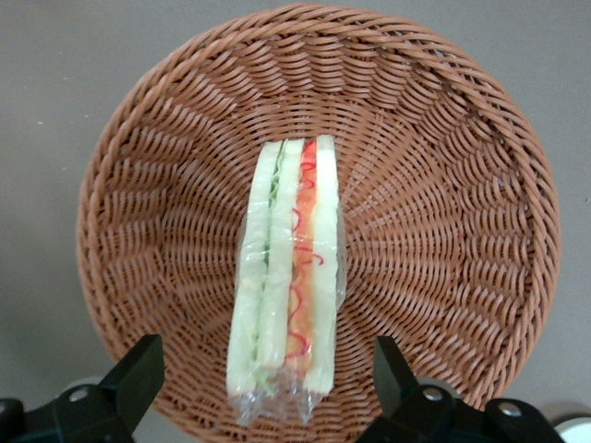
Q: Relative to the camera, is the spot at pixel (295, 382) nearer than the spot at pixel (358, 153)?
(A) No
(B) Yes
A: B
Q: From this vantage point, how far off is the spot at pixel (38, 331)?
(A) 56.1 cm
(B) 29.5 cm
(C) 202.2 cm
(D) 106.5 cm
A: B
Q: Depth comparison between the spot at pixel (122, 299) and the spot at pixel (327, 38): which is farther?
(A) the spot at pixel (327, 38)
(B) the spot at pixel (122, 299)
A: B
Q: Guess how far the spot at pixel (283, 120) is from the lens.
(A) 9.5 cm
(B) 15.2 cm
(C) 24.3 cm
(D) 38.9 cm
A: C
